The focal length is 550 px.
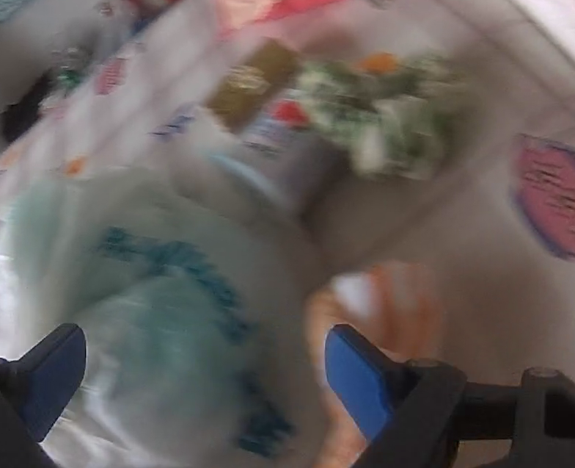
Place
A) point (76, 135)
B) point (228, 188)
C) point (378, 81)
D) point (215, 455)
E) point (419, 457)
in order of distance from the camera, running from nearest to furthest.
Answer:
point (419, 457) → point (215, 455) → point (378, 81) → point (228, 188) → point (76, 135)

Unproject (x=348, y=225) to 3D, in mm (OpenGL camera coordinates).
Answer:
(35, 5, -313)

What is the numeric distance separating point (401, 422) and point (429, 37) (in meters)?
0.322

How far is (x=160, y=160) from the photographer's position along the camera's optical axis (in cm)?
46.0

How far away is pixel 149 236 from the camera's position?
0.897 ft

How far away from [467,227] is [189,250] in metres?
0.141

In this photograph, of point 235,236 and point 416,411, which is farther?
point 235,236

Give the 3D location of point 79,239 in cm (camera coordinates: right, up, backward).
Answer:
(-11.0, -0.3, -27.7)

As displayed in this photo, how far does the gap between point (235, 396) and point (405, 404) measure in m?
0.169

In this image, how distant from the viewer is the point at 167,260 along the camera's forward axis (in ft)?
0.867

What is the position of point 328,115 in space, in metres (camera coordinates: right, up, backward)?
(0.023, 0.064, -0.295)

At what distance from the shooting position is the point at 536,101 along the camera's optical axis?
0.894 feet

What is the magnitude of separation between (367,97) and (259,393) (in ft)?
0.540

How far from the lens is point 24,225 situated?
0.917 ft

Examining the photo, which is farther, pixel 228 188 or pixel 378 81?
pixel 228 188

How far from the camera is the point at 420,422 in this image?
0.257 feet

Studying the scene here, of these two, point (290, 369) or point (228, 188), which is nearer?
point (290, 369)

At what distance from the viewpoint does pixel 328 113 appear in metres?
0.296

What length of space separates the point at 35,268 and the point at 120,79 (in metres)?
0.385

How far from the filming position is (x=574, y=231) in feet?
0.745

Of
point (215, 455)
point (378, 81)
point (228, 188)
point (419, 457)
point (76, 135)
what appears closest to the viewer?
point (419, 457)

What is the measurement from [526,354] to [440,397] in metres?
0.152

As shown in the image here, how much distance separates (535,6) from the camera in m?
0.292
